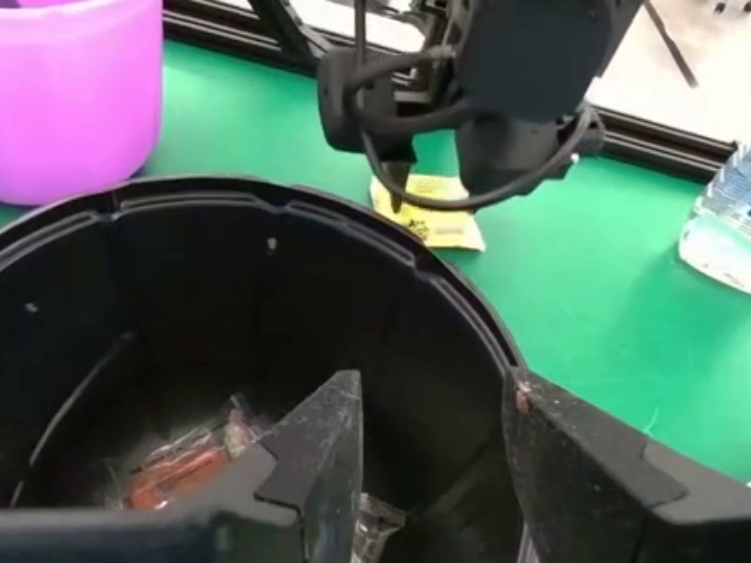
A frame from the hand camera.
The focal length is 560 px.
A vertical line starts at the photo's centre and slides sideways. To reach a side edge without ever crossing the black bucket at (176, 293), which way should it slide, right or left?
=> right
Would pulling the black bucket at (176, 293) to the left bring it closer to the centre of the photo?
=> no
